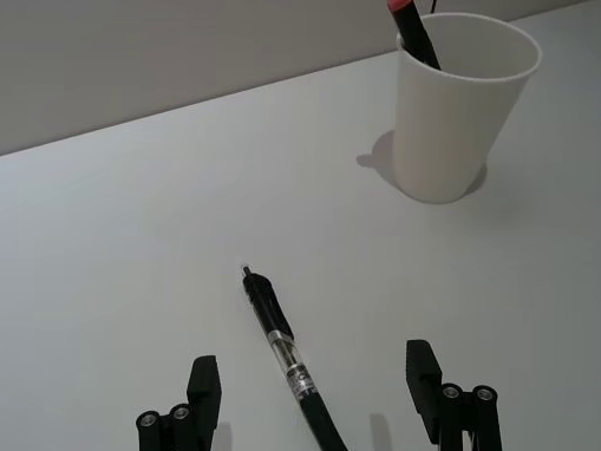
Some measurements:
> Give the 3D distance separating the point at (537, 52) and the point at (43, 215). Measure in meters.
0.338 m
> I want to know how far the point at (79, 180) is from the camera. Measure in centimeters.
33.2 cm
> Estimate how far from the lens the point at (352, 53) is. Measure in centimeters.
49.4 cm
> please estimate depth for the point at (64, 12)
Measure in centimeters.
33.3 cm
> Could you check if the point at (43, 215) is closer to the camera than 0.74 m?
yes
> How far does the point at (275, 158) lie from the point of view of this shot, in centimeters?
37.2 cm
